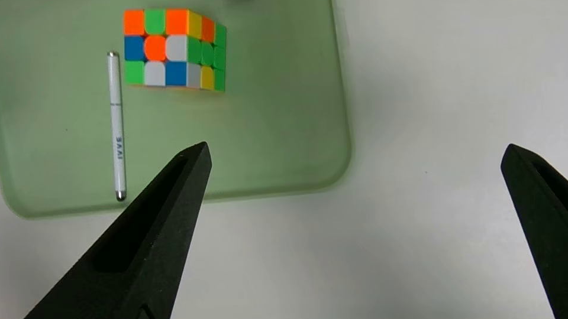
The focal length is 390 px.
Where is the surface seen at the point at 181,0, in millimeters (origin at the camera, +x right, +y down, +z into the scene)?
(-90, -141, 359)

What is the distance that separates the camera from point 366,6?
30.5 cm

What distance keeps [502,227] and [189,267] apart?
0.276 meters

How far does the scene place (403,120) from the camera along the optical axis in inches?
11.69

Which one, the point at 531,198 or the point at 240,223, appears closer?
the point at 531,198

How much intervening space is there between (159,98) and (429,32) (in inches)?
9.59

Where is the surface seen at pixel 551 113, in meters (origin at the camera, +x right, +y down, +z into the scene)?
(0.192, -0.033, 0.259)

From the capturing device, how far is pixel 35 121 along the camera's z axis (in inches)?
16.76

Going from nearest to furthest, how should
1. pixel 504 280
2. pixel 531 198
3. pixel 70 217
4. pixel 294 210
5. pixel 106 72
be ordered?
pixel 531 198, pixel 504 280, pixel 294 210, pixel 106 72, pixel 70 217

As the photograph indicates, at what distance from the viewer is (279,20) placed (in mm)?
329

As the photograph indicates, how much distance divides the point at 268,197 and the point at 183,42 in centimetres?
14.1

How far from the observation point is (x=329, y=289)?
324 millimetres

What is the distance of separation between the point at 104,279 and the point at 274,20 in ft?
0.950

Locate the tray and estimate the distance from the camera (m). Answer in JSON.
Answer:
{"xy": [283, 106], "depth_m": 0.330}

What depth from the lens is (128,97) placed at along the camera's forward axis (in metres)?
0.384

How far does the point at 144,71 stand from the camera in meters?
0.304

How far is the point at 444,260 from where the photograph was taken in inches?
11.38
